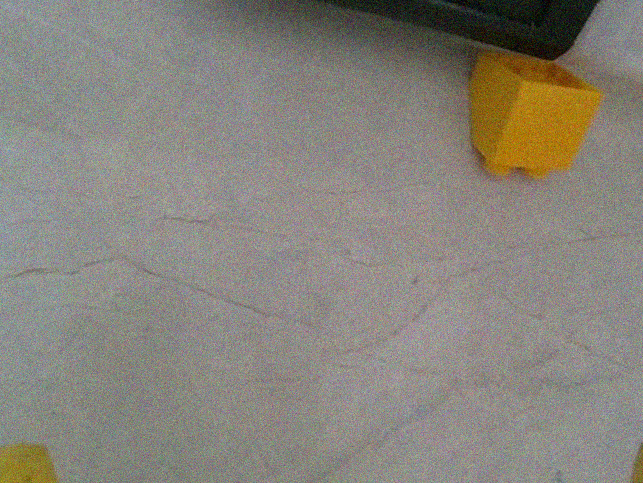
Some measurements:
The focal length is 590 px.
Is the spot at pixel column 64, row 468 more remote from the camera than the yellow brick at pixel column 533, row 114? no
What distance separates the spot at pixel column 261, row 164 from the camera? approx. 18.3cm
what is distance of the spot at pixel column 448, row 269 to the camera approx. 19.8cm
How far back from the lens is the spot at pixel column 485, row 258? approx. 20.2cm
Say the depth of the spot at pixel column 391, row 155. approx. 19.7cm
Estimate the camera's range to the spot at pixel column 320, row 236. approx. 18.5cm
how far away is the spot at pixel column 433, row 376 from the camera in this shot approx. 19.0cm
